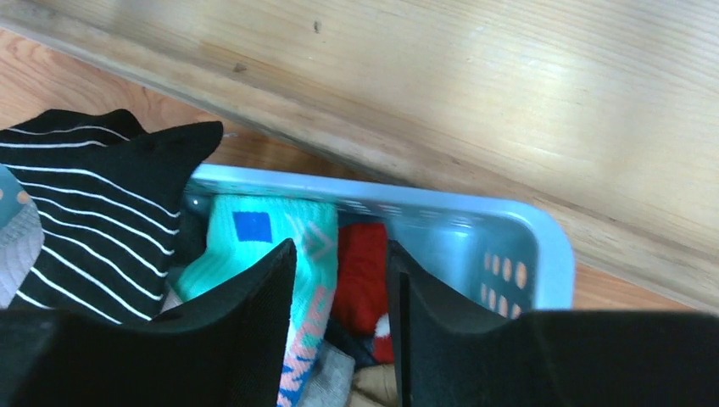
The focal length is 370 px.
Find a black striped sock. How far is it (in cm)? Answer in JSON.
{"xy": [93, 212], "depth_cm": 15.6}
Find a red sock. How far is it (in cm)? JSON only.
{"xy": [360, 271], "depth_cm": 18.0}
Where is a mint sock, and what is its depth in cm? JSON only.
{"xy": [254, 236], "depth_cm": 17.8}
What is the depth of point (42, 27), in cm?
19.5
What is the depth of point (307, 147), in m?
0.166
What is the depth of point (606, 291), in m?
0.180
